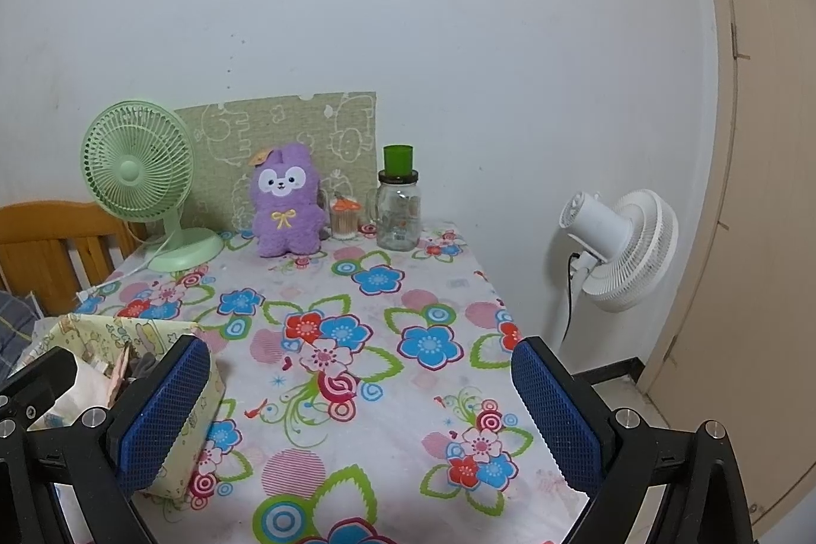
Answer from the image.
Question: If the purple plush toy at (x=284, y=185) stays put and the green desk fan at (x=136, y=156) is nudged sideways toward it, is the green desk fan at (x=136, y=156) nudged left or right?
1: left
2: right
Answer: 2: right

Question: Starting at the purple plush toy at (x=284, y=185) in the picture, which horizontal direction leads away from the green desk fan at (x=136, y=156), right or left?
1: left
2: right
Answer: 2: right

